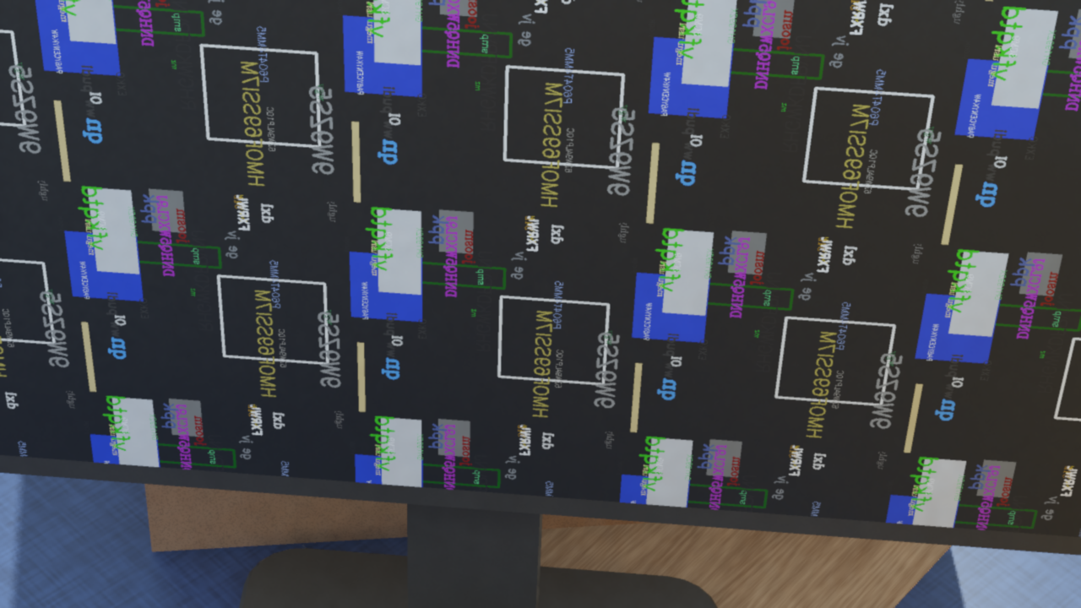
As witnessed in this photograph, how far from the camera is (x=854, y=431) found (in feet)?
3.200

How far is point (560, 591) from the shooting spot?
3.804ft

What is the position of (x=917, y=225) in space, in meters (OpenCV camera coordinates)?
(0.136, -0.028, 0.905)

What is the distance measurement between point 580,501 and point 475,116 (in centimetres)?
19.7

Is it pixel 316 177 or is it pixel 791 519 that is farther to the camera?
pixel 791 519

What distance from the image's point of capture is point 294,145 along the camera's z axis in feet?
2.959

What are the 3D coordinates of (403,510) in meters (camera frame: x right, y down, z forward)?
(-0.065, 0.097, 1.183)

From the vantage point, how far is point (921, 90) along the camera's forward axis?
86.5 centimetres

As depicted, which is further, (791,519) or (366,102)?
(791,519)

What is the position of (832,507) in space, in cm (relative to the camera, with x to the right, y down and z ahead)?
(11.7, 8.2, 100.5)

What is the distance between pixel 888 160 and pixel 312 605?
39.5 cm

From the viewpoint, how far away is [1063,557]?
1.199 meters

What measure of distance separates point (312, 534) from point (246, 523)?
33 millimetres

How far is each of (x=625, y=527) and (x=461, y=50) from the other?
0.394 m

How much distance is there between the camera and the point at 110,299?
37.75 inches

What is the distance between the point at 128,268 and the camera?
94.8cm

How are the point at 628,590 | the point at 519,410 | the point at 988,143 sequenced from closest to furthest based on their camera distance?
1. the point at 988,143
2. the point at 519,410
3. the point at 628,590

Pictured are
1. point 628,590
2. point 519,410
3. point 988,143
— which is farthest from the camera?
point 628,590

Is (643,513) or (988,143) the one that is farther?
(643,513)

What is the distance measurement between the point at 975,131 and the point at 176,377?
326 mm

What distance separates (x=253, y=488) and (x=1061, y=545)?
1.072ft

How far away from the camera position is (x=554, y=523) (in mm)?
1200

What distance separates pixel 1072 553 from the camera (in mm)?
1012
